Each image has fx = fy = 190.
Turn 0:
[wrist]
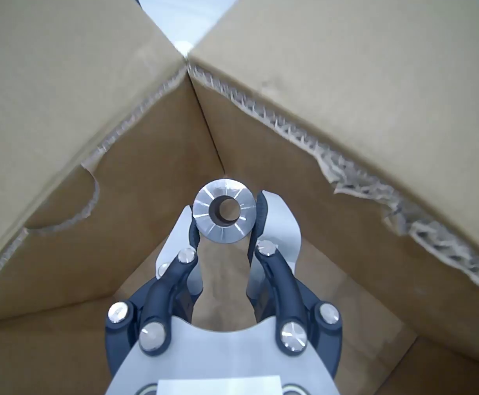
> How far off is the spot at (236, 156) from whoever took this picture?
17.3cm.
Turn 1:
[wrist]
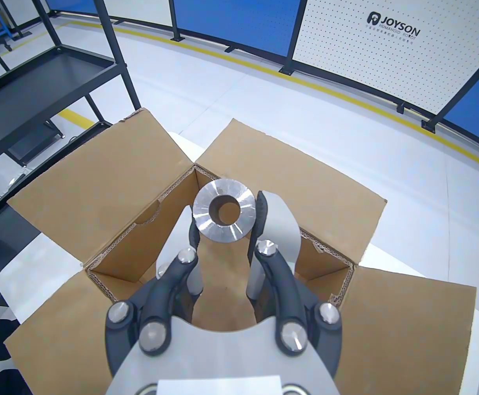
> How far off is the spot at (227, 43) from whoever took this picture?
212.7cm.
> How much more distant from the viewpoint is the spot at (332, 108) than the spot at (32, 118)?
133.7cm.
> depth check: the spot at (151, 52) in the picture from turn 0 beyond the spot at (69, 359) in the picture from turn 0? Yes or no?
No.
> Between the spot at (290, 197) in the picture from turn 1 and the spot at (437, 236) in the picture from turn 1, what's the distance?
147.4cm.
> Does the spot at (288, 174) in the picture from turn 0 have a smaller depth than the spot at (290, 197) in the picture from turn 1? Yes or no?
Yes.
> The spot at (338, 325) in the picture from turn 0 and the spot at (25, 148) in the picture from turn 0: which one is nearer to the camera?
The spot at (338, 325) in the picture from turn 0.
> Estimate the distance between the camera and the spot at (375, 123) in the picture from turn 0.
8.7cm.
